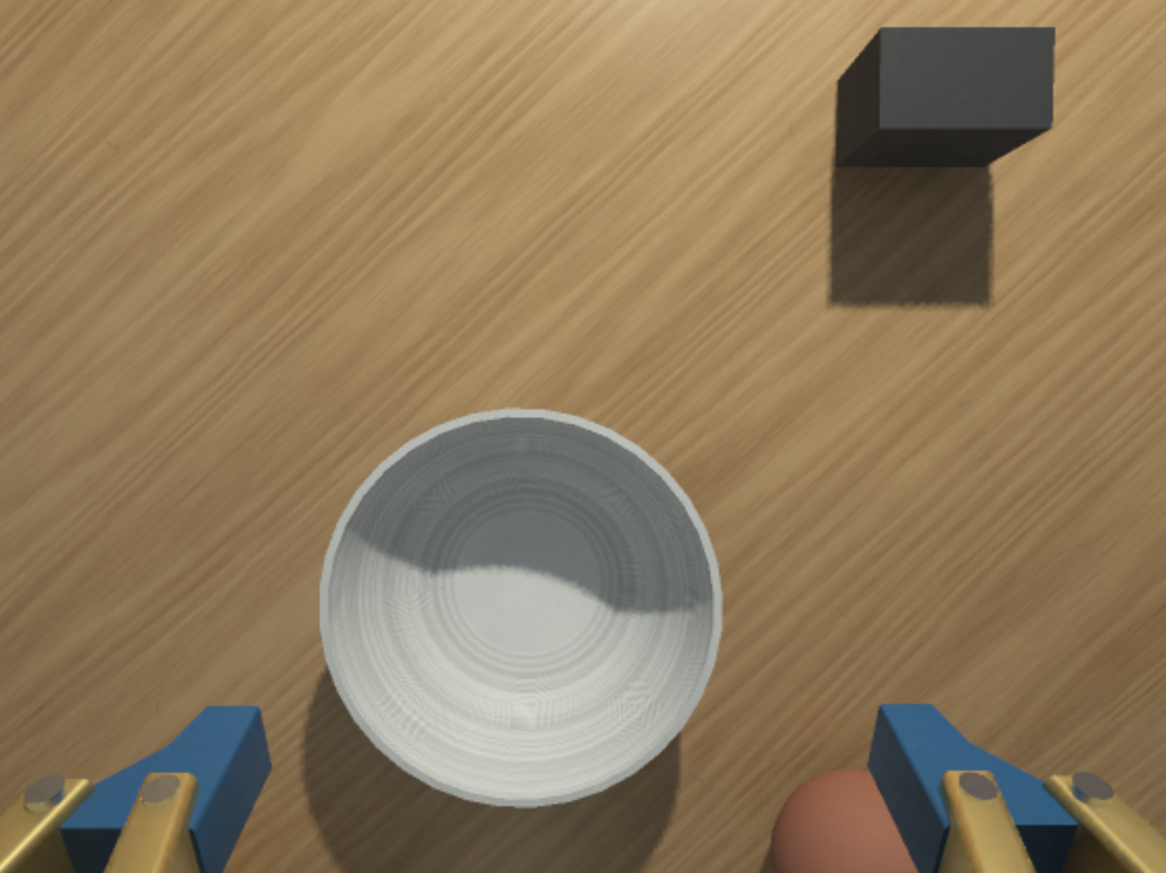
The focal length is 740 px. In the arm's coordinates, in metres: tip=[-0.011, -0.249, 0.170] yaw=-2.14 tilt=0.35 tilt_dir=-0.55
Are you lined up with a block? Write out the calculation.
Block: at (945, 97)
Going straight down, the gripper lands at: (571, 533)
Gap right in the picture: about 0.129 m
Gap up in the picture: about 0.158 m
Picture right, in the arm's axes = (cos(yaw), sin(yaw)) = (cos(-2.14), sin(-2.14)) = (-0.539, -0.842)
Picture up, in the arm's axes = (-sin(yaw), cos(yaw)) = (0.842, -0.539)
Move = gap right * picture right + gap up * picture up = 0.129 * (-0.539, -0.842) + 0.158 * (0.842, -0.539) = (0.064, -0.194) m
New position = tip + move = (-0.011, -0.249) + (0.064, -0.194) = (0.053, -0.443) m
Distance to move = sqrt(0.064^2 + (-0.194)^2) = 0.204 m
Lined up (within 0.02 m)? 0.204 >= 0.02, so no
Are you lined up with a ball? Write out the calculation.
Ball: at (845, 863)
Going straight down, the gripper lands at: (571, 533)
Gap right in the picture: about 0.093 m
Gap up in the picture: about -0.102 m
Picture right, in the arm's axes = (cos(yaw), sin(yaw)) = (cos(-2.14), sin(-2.14)) = (-0.539, -0.842)
Picture up, in the arm's axes = (-sin(yaw), cos(yaw)) = (0.842, -0.539)
Move = gap right * picture right + gap up * picture up = 0.093 * (-0.539, -0.842) + (-0.102) * (0.842, -0.539) = (-0.136, -0.023) m
New position = tip + move = (-0.011, -0.249) + (-0.136, -0.023) = (-0.147, -0.272) m
Distance to move = sqrt((-0.136)^2 + (-0.023)^2) = 0.138 m
Lined up (within 0.02 m)? 0.138 >= 0.02, so no
